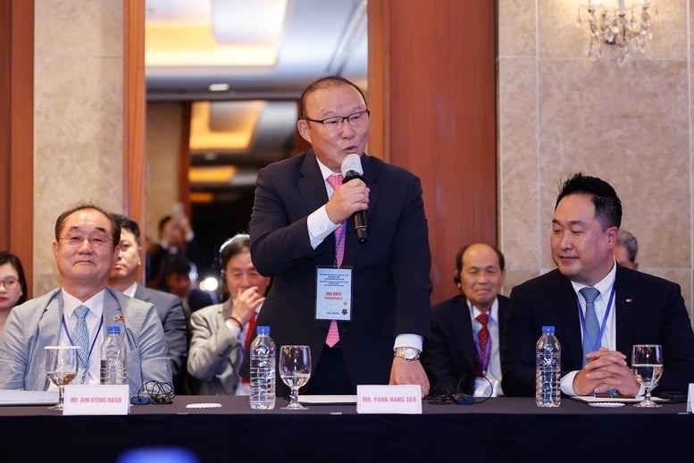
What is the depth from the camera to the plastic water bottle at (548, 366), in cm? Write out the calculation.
Opposite edges: (548, 326), (548, 407)
Actual span parallel to the image plane ≈ 22.1 cm
Span in the image = 407 − 326 = 81 px
Focal length ≈ 1750 px
Depth = focal length × actual span ÷ span in the image = 1750 × 22.1 ÷ 81 = 477.5 cm
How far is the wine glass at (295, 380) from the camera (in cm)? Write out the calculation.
Opposite edges: (295, 345), (295, 409)
Actual span parallel to the image plane ≈ 16.9 cm
Span in the image = 409 − 345 = 64 px
Depth = focal length × actual span ÷ span in the image = 1750 × 16.9 ÷ 64 = 462.1 cm
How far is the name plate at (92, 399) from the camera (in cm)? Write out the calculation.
Opposite edges: (63, 399), (130, 399)
Actual span parallel to the image plane ≈ 15.8 cm
Span in the image = 130 − 63 = 67 px
Depth = focal length × actual span ÷ span in the image = 1750 × 15.8 ÷ 67 = 412.7 cm
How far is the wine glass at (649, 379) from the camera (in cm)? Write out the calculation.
Opposite edges: (647, 344), (647, 407)
Actual span parallel to the image plane ≈ 17.2 cm
Span in the image = 407 − 344 = 63 px
Depth = focal length × actual span ÷ span in the image = 1750 × 17.2 ÷ 63 = 477.8 cm
